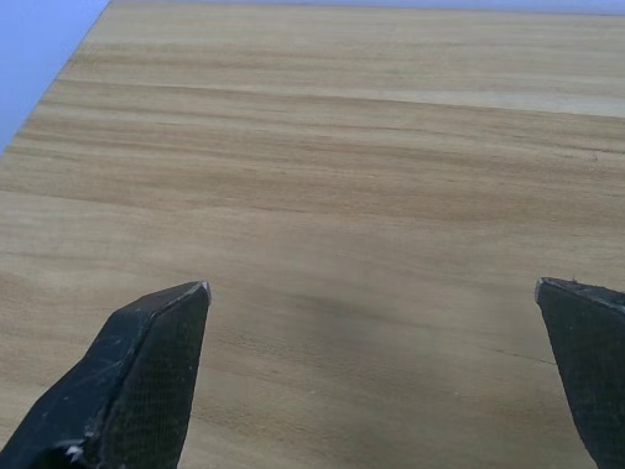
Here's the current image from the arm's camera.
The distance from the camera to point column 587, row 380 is 8.0 cm.
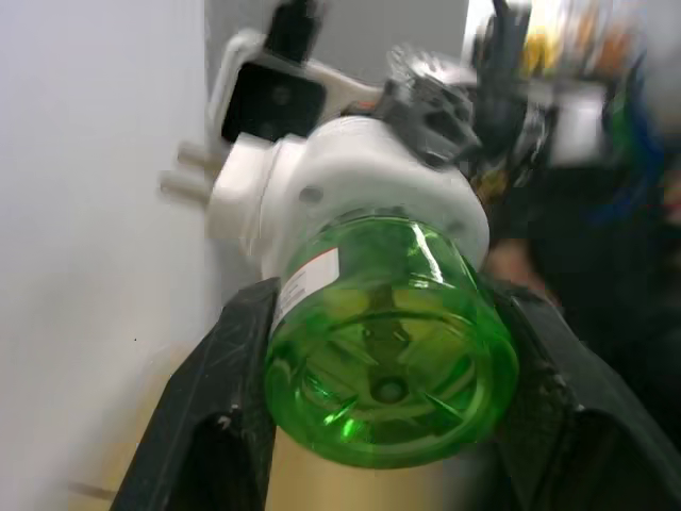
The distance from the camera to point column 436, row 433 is 7.3 cm.
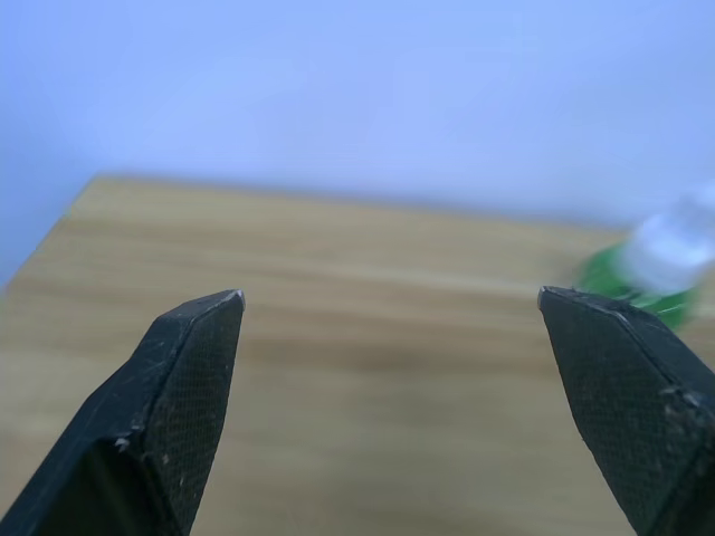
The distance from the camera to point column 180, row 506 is 6.6 cm.
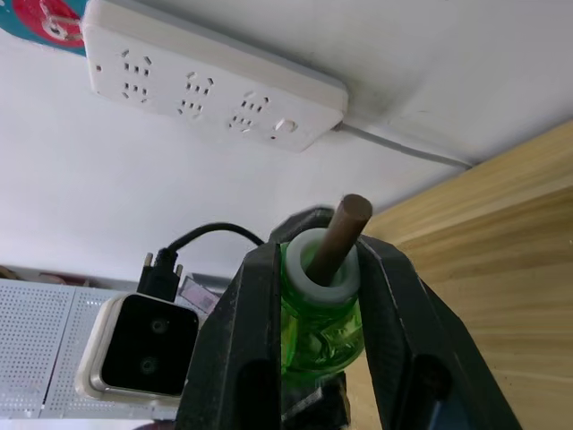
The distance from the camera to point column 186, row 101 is 28.6 cm.
